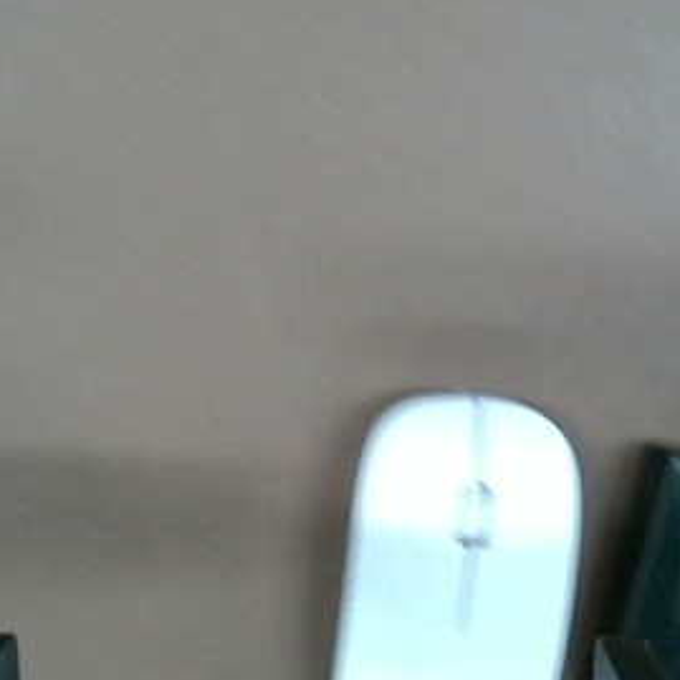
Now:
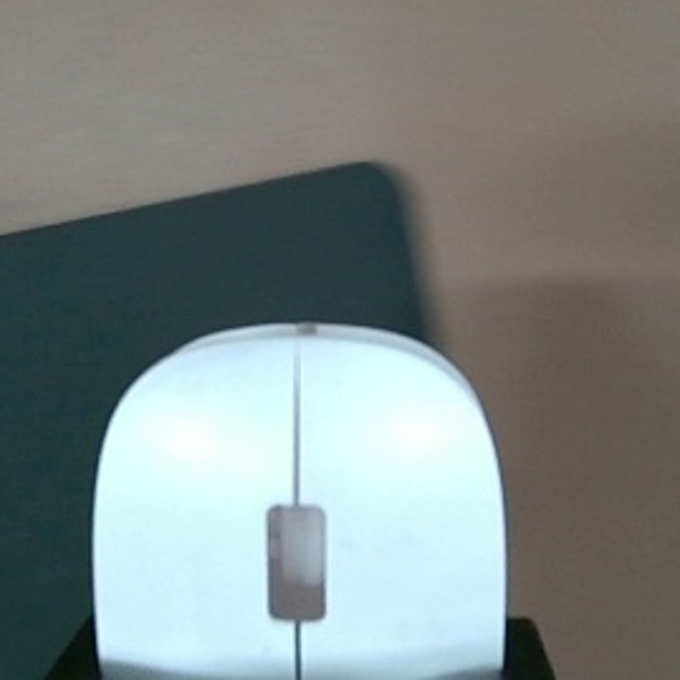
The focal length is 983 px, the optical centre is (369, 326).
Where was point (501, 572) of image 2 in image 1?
moved
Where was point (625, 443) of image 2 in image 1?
out of view
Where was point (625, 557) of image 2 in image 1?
out of view
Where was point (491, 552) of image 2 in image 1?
moved
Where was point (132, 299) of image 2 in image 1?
out of view
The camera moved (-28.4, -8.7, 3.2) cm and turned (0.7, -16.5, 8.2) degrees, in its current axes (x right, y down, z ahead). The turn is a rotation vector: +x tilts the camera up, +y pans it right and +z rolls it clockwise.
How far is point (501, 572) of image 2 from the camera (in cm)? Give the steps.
Match in image 1: it moved, so can't triangulate
Depth by eye ≈ 14.0 cm
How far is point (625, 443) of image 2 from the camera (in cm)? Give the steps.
Match in image 1: out of view, so can't triangulate
Depth by eye ≈ 23.6 cm
